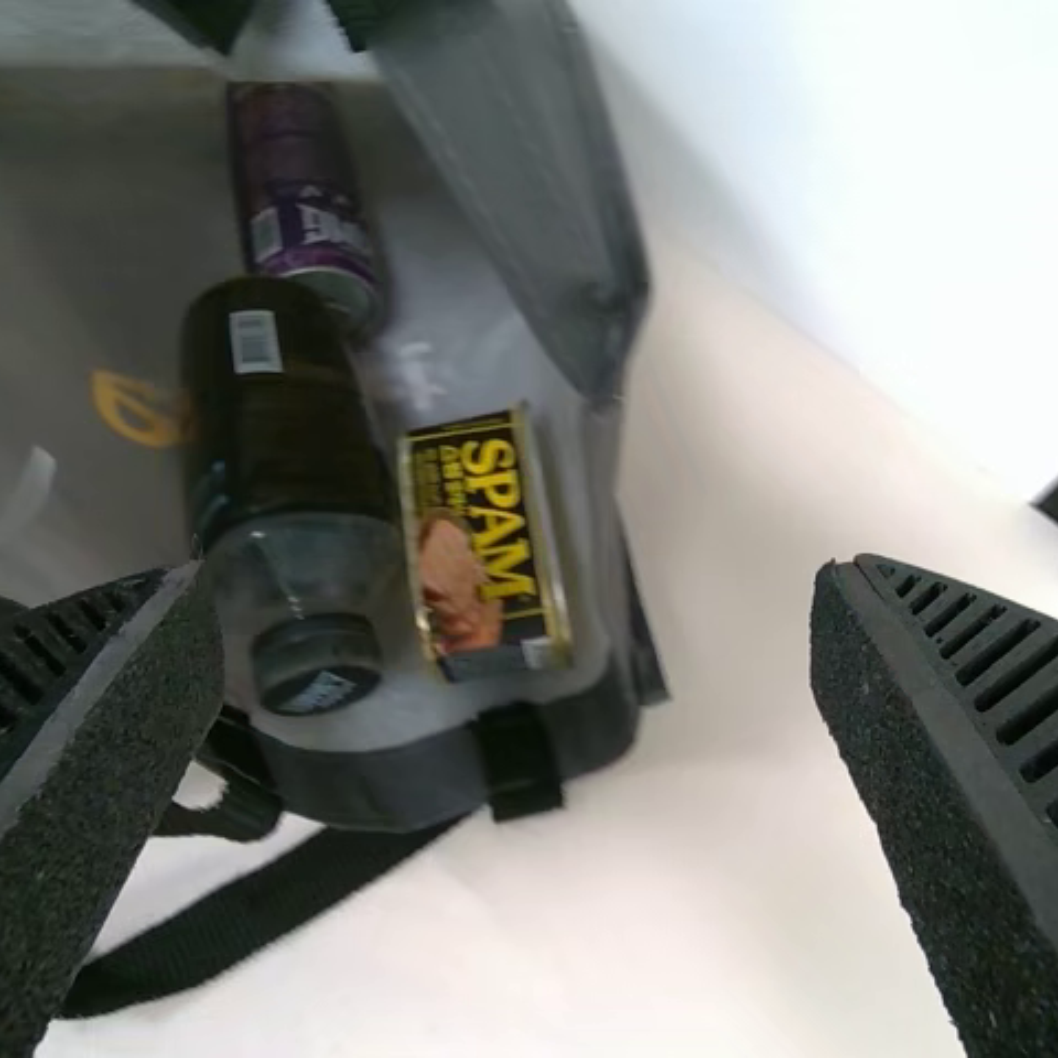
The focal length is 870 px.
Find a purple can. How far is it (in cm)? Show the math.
Pixel: (309, 186)
Opposite edges: (239, 215), (359, 198)
Size in pixels = √((359 − 239)² + (215 − 198)²) = 121 px
Physical size ≈ 5.0 cm
Depth = focal length × physical size / size in pixels = 870 × 5.0 / 121 = 36.0 cm
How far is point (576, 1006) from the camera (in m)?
0.272
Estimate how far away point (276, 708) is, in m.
0.270
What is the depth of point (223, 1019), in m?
0.256
